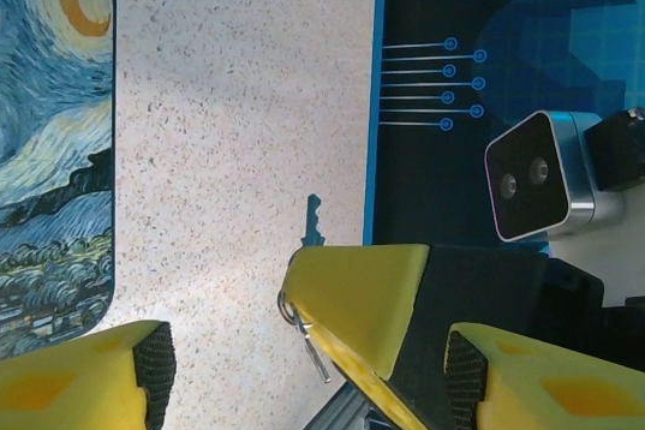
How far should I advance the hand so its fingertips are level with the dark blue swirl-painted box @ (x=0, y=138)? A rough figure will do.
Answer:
2 in.
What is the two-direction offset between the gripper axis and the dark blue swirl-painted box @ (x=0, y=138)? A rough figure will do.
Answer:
Left: 3 in, then up: 1 in.
